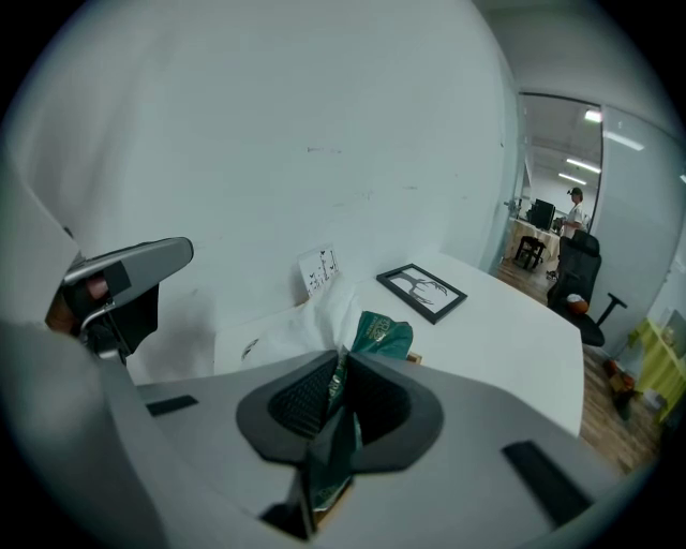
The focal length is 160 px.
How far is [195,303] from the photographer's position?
23.7cm

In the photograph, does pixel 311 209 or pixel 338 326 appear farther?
pixel 311 209

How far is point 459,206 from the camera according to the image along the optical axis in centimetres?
55.5

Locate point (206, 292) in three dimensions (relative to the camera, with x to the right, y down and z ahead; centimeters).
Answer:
(-25.2, 3.6, 24.2)

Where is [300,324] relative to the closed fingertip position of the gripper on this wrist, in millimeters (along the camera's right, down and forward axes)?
(-26, -13, 11)

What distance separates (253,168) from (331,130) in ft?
0.50

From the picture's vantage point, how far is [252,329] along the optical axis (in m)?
0.29

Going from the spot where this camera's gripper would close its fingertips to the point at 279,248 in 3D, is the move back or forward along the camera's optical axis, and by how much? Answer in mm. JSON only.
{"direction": "forward", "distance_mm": 178}

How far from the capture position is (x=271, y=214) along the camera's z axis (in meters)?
0.25

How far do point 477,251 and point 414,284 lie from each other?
919 millimetres

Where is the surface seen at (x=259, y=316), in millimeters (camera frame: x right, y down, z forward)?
(-182, 96, 321)

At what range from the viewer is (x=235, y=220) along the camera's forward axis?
0.738 ft

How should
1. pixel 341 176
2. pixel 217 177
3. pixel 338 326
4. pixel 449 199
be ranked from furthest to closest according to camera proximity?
1. pixel 449 199
2. pixel 341 176
3. pixel 217 177
4. pixel 338 326

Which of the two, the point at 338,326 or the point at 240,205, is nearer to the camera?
the point at 338,326

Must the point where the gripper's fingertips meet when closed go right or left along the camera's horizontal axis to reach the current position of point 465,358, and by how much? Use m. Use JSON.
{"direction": "right", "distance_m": 0.230}

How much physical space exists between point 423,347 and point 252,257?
35.2 centimetres

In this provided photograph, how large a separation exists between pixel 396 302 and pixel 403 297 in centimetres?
2.3

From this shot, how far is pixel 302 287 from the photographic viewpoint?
1.144ft

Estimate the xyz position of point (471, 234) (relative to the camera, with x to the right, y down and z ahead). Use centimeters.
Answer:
(69.4, -20.9, 74.0)

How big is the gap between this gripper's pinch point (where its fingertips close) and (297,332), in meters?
0.03

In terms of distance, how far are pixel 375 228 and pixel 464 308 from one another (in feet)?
0.98

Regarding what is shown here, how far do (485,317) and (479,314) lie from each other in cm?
1.5

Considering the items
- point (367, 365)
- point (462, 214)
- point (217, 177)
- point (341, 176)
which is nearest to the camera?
point (367, 365)

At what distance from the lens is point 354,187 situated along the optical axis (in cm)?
30.6

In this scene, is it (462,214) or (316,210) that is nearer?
(316,210)

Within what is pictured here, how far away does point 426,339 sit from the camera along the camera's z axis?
28.0 cm

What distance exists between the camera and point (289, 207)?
26.3 centimetres
